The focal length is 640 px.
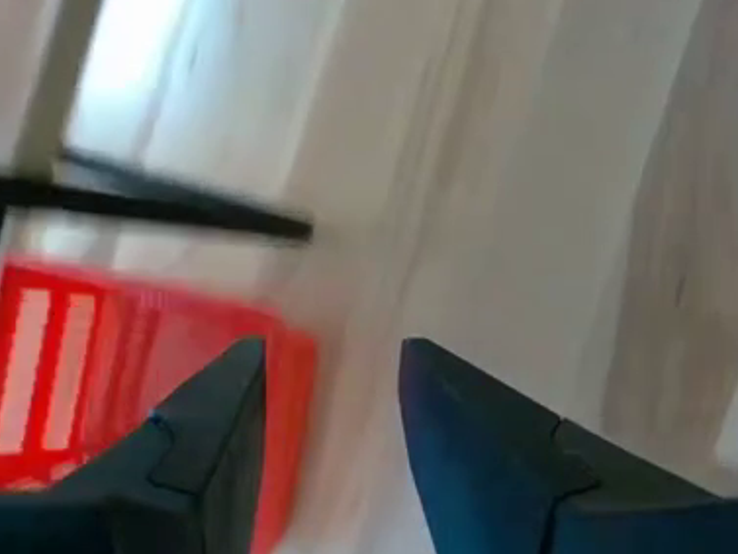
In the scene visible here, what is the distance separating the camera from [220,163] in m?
0.297

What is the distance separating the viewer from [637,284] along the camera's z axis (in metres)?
0.225

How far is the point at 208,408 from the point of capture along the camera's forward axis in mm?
75

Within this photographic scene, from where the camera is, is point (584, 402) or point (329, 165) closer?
point (584, 402)

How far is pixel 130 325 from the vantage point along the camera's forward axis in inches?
12.02

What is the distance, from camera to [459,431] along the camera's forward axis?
0.083 m

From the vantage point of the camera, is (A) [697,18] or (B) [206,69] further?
(B) [206,69]

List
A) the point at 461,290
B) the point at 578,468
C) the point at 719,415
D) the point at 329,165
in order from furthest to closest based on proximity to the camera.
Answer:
the point at 329,165 → the point at 461,290 → the point at 719,415 → the point at 578,468

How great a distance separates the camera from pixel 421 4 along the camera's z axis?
0.264 m

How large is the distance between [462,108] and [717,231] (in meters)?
0.097

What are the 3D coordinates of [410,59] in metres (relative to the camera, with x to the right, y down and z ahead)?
(0.016, -0.090, 0.264)

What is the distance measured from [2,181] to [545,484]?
0.132m

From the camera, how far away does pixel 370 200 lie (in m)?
0.265

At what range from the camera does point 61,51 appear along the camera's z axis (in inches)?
5.56

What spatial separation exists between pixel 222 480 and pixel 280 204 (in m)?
0.225

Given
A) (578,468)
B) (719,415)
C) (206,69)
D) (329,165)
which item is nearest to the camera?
(578,468)

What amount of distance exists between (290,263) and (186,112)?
0.100m

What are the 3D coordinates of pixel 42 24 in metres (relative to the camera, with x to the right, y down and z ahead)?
(-0.077, -0.060, 0.140)

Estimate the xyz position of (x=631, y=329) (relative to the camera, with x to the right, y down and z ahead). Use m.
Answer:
(0.086, 0.017, 0.224)

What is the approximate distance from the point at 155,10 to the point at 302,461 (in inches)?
9.50

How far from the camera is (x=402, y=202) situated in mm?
260

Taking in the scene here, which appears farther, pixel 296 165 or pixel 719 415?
pixel 296 165
